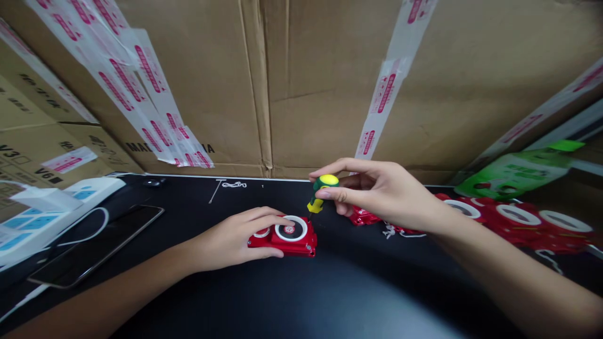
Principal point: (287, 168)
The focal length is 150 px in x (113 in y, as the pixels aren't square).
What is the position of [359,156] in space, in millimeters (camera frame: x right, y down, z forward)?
(194, -44, 397)

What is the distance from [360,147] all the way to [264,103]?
10.56 inches

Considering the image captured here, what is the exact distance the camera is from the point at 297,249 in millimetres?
235

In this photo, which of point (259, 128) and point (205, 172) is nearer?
point (259, 128)

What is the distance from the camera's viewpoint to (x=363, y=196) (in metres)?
0.15

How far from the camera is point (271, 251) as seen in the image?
227mm

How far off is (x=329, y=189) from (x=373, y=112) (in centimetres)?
27.5

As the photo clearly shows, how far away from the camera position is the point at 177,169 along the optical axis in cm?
44.3

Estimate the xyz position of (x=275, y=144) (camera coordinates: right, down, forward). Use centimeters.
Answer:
(-3.0, -8.4, 38.2)

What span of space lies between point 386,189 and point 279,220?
0.16m

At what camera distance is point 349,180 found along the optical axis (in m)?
0.20

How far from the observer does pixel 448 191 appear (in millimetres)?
459

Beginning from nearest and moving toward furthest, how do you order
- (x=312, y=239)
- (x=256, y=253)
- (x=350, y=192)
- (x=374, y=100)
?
(x=350, y=192) → (x=256, y=253) → (x=312, y=239) → (x=374, y=100)

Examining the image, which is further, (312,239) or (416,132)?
(416,132)

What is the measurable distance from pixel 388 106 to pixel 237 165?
1.346ft

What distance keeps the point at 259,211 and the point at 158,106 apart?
13.93 inches

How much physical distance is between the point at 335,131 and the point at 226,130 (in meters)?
0.26

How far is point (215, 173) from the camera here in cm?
45.6

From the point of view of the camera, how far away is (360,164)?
0.17 meters

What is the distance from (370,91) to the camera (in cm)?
28.4

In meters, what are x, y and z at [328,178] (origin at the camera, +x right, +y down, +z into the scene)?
(0.049, 0.015, 0.176)

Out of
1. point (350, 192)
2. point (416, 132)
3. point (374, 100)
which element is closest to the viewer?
point (350, 192)

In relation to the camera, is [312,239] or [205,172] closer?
[312,239]
